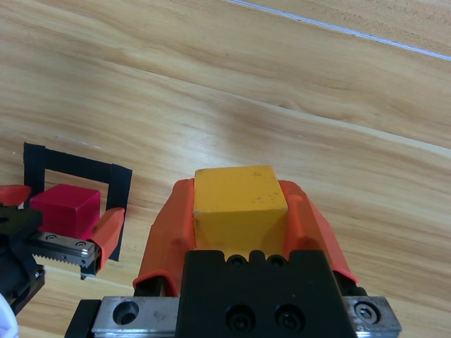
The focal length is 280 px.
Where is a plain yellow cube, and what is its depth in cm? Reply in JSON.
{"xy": [240, 210], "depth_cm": 11.2}
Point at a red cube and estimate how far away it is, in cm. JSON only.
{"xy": [69, 208], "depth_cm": 22.3}
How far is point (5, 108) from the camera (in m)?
0.24
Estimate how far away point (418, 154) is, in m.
0.23
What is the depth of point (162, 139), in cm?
24.3
